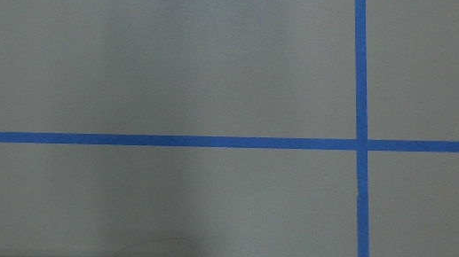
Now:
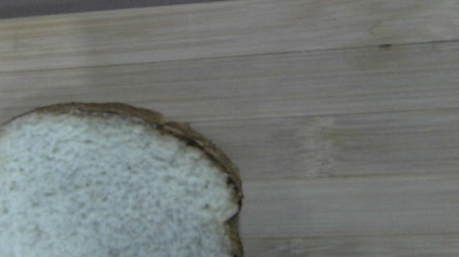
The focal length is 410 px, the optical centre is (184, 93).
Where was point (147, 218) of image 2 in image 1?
out of view
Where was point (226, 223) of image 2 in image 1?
out of view
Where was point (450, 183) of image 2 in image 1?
out of view
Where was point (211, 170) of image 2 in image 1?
out of view
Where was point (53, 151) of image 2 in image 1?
out of view
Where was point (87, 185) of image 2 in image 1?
out of view
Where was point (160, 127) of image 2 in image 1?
out of view
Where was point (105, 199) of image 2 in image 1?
out of view
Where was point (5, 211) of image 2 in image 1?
out of view
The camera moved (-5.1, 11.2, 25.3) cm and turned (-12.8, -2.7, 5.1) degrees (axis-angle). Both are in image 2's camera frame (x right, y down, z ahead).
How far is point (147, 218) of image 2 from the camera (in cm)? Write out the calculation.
Same point in image 1: out of view, so can't triangulate
Estimated depth: about 13.7 cm
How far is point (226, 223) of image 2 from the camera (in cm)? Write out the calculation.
Same point in image 1: out of view, so can't triangulate
Estimated depth: about 13.8 cm
